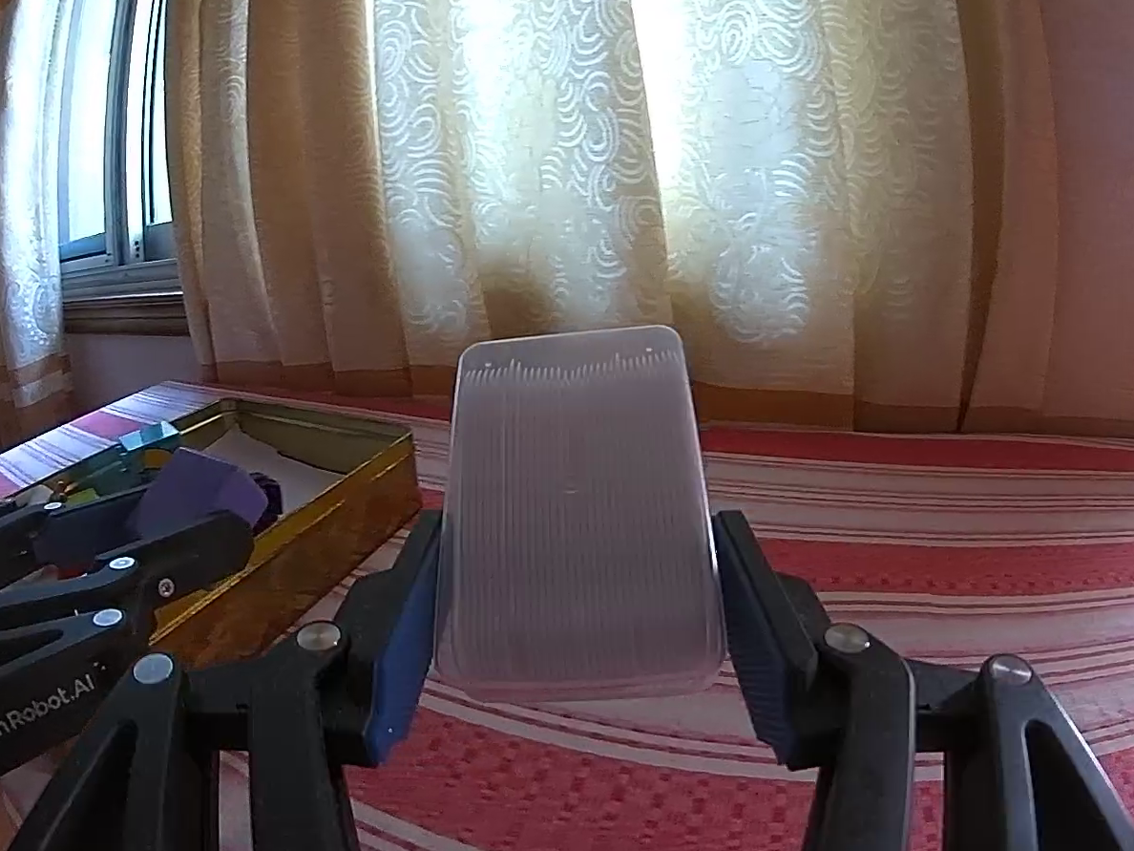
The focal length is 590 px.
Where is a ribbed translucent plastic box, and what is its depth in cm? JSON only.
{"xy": [578, 582], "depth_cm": 10.0}
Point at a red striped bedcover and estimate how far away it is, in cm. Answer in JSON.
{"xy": [605, 827], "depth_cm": 14.8}
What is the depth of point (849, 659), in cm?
6.9
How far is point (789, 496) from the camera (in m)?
0.363
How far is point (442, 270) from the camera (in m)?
0.492
